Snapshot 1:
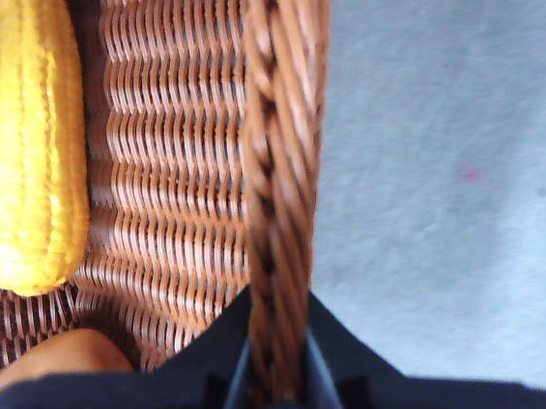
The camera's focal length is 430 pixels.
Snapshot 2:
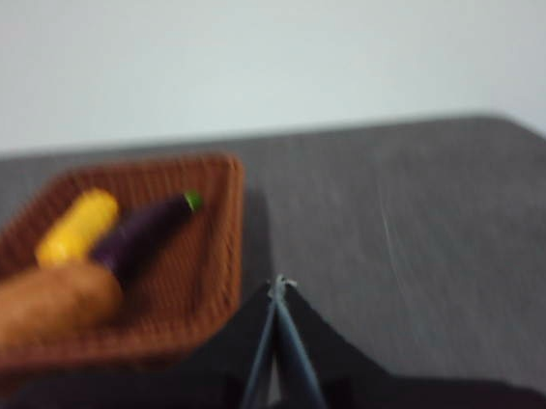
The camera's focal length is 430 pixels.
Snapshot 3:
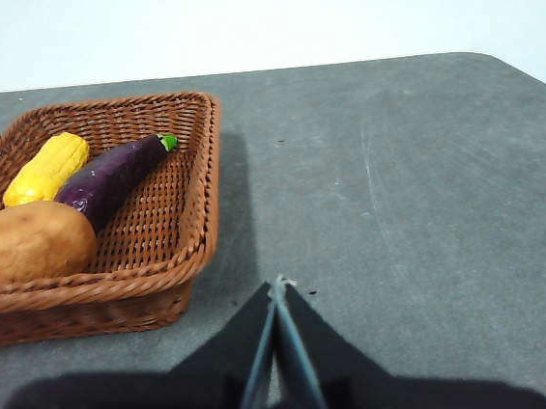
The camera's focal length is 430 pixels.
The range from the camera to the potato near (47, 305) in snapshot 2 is 10.4in.
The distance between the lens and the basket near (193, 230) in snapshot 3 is 9.9in.
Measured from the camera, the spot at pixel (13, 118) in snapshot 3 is 23.5in away.
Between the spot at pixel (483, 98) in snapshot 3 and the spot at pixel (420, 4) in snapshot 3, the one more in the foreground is the spot at pixel (483, 98) in snapshot 3.
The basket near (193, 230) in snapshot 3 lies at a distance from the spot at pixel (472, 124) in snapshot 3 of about 14.8in.
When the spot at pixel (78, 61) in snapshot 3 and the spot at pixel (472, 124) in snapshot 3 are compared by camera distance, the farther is the spot at pixel (78, 61) in snapshot 3.
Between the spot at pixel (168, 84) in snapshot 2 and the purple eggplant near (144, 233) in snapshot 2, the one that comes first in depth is the purple eggplant near (144, 233) in snapshot 2.
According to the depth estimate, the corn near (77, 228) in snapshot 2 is 14.5in from the camera.
